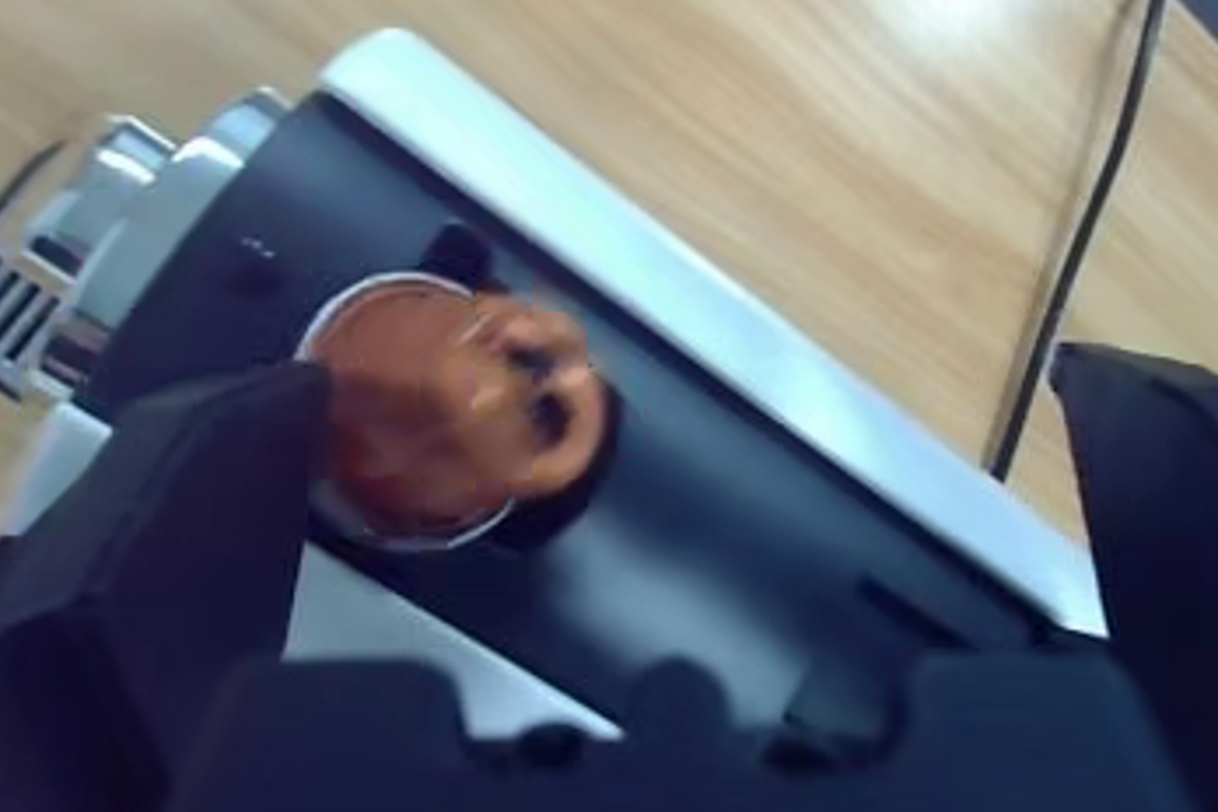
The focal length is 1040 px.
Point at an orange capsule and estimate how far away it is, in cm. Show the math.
Position in the image: (460, 400)
Endpoints: (439, 278), (478, 537)
Apparent size = √((478 − 439)² + (537 − 278)²) = 262 px
Real size ≈ 3.4 cm
Distance = focal length × real size / apparent size = 1040 × 3.4 / 262 = 13.5 cm
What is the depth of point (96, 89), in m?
0.316
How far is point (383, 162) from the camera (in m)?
0.138
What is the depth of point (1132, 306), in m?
0.461
